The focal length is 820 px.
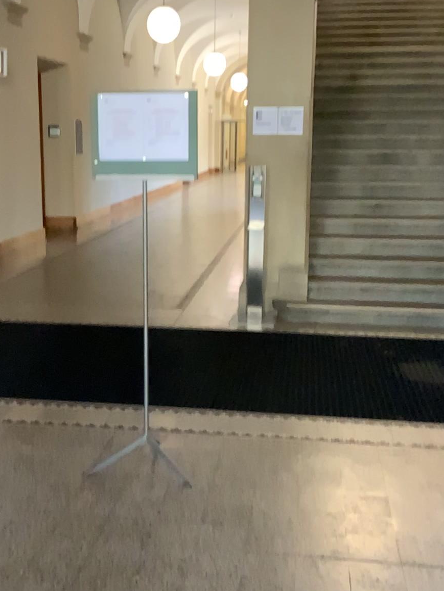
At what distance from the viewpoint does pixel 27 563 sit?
3.06 m

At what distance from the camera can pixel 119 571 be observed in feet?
9.97

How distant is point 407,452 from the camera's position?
420 centimetres

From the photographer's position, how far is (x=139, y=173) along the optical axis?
12.4 ft

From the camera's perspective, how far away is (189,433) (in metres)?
4.46

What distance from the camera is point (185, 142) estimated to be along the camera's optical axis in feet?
12.3

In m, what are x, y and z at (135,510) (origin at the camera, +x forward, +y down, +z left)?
(3.54, 0.93, 0.37)

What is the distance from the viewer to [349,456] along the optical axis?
415 centimetres

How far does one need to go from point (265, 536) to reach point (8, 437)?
1.64 m

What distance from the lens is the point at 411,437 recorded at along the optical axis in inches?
173

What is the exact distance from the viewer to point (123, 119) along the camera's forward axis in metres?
3.74

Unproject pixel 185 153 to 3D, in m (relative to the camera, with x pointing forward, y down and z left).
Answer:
(3.75, -0.65, 0.17)

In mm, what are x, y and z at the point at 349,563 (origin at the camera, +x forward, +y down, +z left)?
(3132, 1011, -481)
